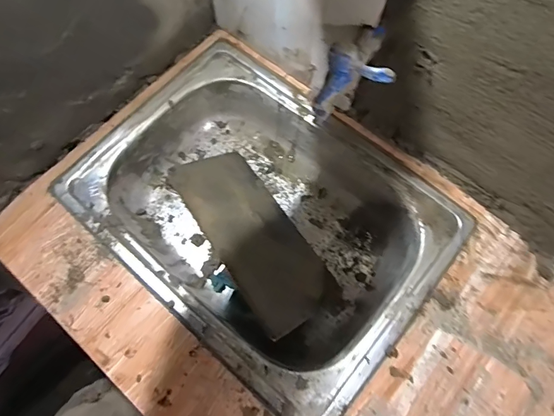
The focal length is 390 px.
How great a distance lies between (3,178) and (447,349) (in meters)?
0.663

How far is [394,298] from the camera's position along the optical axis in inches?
21.63

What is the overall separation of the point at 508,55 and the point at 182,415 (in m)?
0.555

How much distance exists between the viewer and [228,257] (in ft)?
1.989

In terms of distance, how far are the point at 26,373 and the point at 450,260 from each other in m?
1.442

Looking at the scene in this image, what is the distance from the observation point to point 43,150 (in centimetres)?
58.7

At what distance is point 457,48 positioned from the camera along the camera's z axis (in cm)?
45.2

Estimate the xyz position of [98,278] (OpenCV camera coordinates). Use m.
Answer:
(-0.253, 0.100, 0.551)

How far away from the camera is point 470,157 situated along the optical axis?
0.549 metres

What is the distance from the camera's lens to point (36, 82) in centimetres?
50.1

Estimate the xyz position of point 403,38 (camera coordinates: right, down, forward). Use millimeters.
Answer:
(157, -211, 486)

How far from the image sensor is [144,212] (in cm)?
70.6

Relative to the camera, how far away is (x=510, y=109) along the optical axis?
1.511 feet

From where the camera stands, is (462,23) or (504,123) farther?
(504,123)

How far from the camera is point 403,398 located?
499 mm

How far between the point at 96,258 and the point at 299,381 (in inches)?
13.00

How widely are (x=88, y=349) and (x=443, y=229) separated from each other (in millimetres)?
521

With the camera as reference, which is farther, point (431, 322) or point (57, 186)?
point (57, 186)

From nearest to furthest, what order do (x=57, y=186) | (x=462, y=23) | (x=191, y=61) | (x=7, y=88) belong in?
(x=462, y=23), (x=7, y=88), (x=57, y=186), (x=191, y=61)

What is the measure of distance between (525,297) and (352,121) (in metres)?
0.356

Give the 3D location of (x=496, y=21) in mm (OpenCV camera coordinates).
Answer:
(220, -186, 393)

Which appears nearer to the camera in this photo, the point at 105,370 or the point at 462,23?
the point at 462,23

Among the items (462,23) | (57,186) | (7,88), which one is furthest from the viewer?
(57,186)
